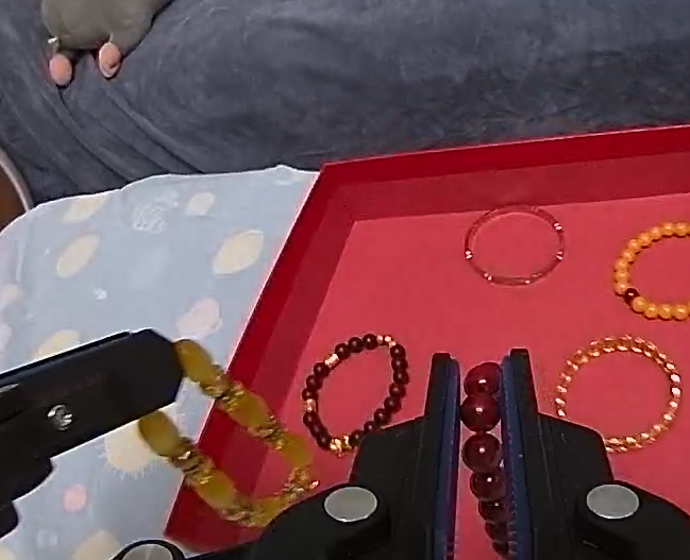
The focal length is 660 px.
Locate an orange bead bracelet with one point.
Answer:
(673,272)

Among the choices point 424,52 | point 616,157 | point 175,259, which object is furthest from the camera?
point 424,52

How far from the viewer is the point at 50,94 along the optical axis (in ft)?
3.653

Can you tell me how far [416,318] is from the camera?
0.356 meters

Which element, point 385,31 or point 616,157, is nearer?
point 616,157

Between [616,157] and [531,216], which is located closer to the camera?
[616,157]

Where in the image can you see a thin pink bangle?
(514, 245)

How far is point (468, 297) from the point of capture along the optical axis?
0.351 meters

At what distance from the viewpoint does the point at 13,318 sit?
1.723 feet

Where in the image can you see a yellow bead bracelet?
[235,445]

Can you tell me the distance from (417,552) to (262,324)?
0.270 meters

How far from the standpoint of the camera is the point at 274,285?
35.3 centimetres

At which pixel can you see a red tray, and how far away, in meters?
(533, 150), 0.344 meters

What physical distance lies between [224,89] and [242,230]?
21.57 inches

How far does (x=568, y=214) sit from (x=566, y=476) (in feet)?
0.968

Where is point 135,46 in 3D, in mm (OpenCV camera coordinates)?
(-380, -391, 1062)

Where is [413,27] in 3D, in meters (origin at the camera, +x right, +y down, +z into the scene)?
(0.081, -0.325, 0.804)

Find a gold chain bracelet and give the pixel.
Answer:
[620,392]

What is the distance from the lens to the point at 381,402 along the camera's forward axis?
32.8cm

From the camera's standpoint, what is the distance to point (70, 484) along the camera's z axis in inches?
14.94

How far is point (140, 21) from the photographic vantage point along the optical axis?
1.068 meters

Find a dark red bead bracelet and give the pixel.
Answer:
[485, 445]

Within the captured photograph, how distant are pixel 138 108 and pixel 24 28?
34.4 centimetres
